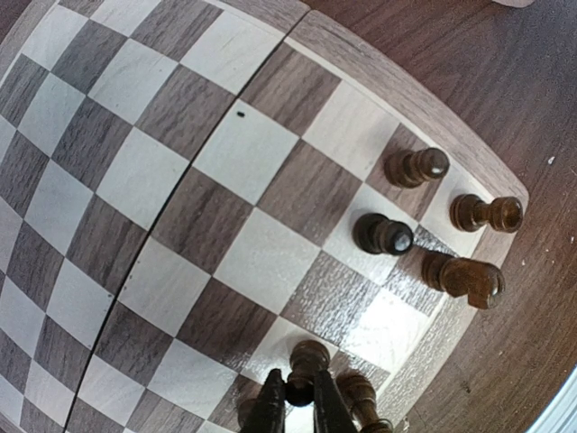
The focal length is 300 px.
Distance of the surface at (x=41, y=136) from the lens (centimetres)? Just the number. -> 9.7
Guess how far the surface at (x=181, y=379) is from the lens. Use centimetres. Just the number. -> 11.0
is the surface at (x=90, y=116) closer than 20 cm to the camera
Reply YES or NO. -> YES
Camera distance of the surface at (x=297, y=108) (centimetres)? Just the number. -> 11.0
